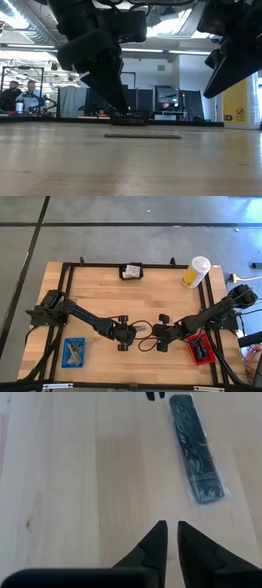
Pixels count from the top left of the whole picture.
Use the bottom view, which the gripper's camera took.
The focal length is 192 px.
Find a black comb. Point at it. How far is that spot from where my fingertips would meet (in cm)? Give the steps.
Where the fingertips would meet: pixel (174, 529), depth ≈ 10.9 cm
Black comb: pixel (196, 447), depth ≈ 19.7 cm
Ahead = object depth − fingertip depth = 19.7 − 10.9 = 8.8 cm
Right of the fingertips ≈ 3.2 cm
Down from the fingertips ≈ -6.9 cm
Total distance = √(ahead² + right² + down²) = √(8.8² + 3.2² + (-6.9)²) = 11.6 cm
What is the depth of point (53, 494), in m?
0.181
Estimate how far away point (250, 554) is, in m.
0.167
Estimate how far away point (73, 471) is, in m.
0.188
